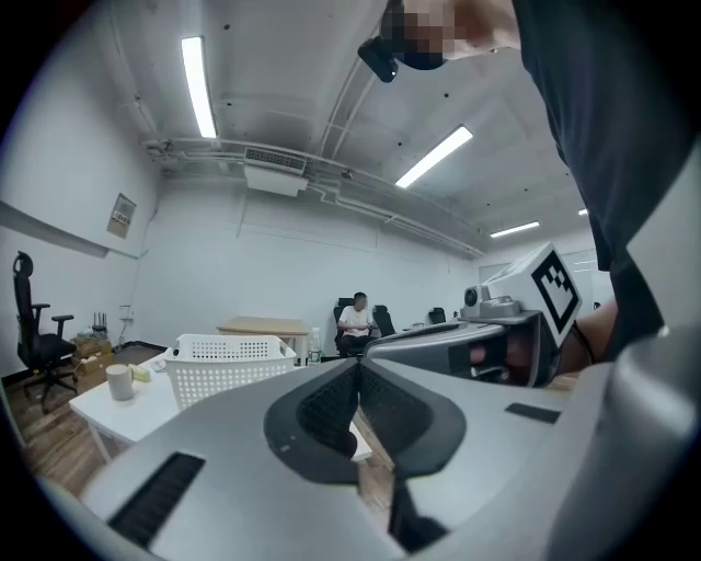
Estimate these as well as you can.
What's the distance from my viewpoint to point [343, 209]? Give it in m. Answer in JSON.
=> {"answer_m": 3.26}
So how far is point [211, 179] from point [328, 224]? Give it in m. Answer in JSON.
=> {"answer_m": 2.43}
In terms of distance from the camera, by what margin does point [401, 282] exceed point [271, 193]? Give it in m. Answer in JSON.
=> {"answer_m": 1.00}
Which is farther from the spot the photo was taken from, point [263, 217] or point [328, 224]? Answer in JSON.
=> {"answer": "point [328, 224]"}
Check: point [360, 252] nearer than 2 metres to camera? Answer in JSON.
=> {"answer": false}
Estimate the camera's range to point [211, 179]. Give it in m. Answer in JSON.
=> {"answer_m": 2.23}
Estimate the distance that separates point [401, 282] and point [271, 193]. Give it in m. Answer in JSON.
=> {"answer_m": 3.27}
